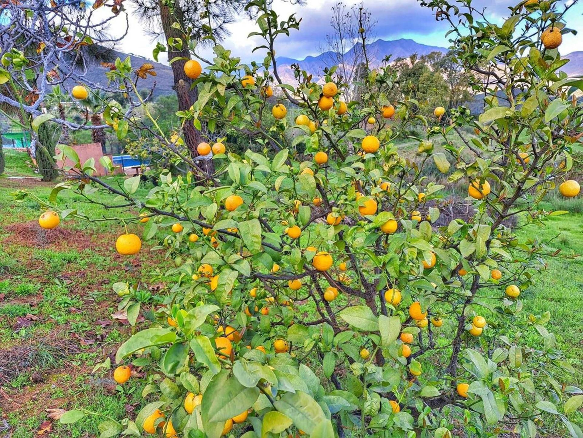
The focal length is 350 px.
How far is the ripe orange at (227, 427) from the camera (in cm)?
70.4
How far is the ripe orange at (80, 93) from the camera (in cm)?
118.8
